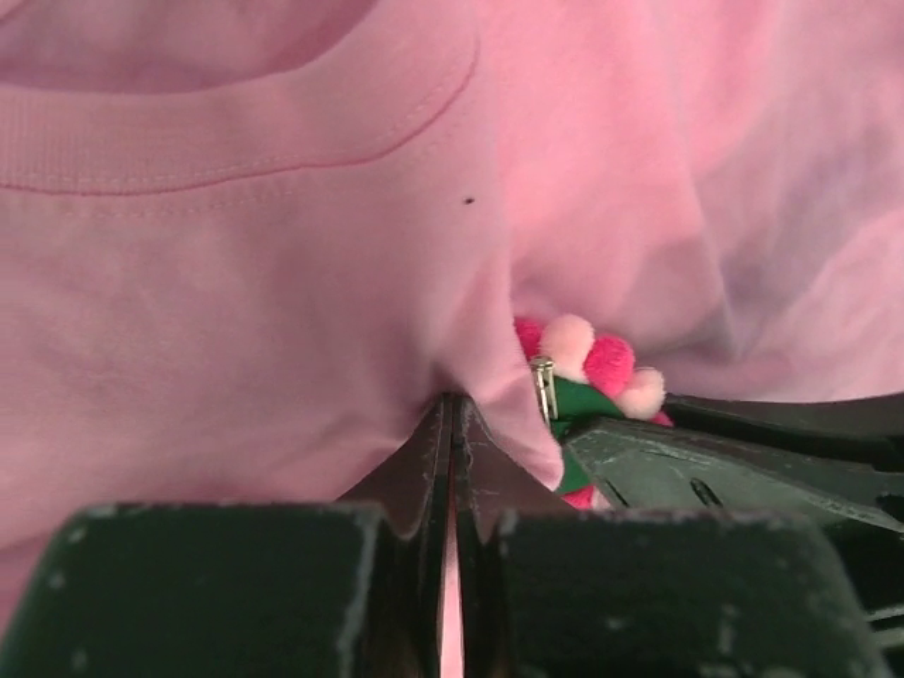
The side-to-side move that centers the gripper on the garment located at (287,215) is 3.0 cm left.
